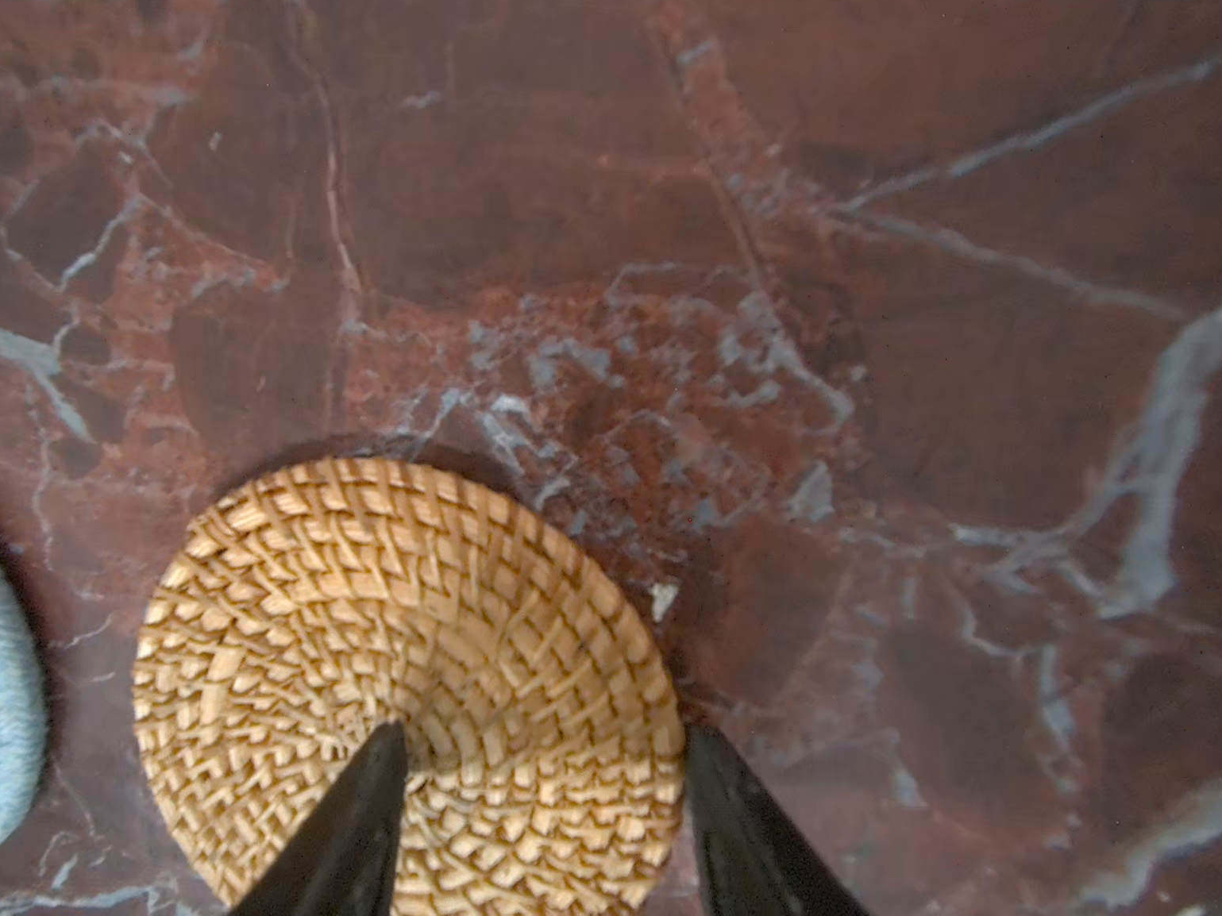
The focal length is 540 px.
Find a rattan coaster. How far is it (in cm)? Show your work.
Position in the image: (364, 593)
Edges: (134, 687), (672, 687)
Size in pixels = 672 - 134 = 538 px
Physical size ≈ 10.3 cm
Distance = focal length · physical size / size in pixels = 540 · 10.3 / 538 = 10.3 cm
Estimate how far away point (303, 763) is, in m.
0.103
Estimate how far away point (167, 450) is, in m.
0.100
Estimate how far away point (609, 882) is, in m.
0.098
